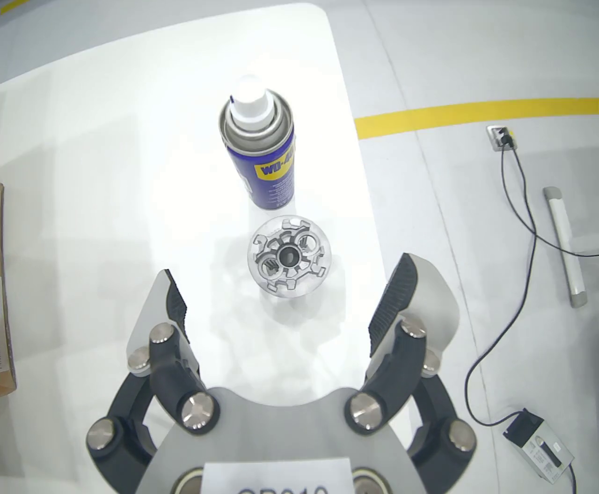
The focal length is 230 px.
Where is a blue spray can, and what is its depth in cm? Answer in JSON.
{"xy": [256, 119], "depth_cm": 11.8}
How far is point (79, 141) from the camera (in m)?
0.237
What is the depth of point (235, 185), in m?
0.222
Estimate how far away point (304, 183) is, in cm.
22.0
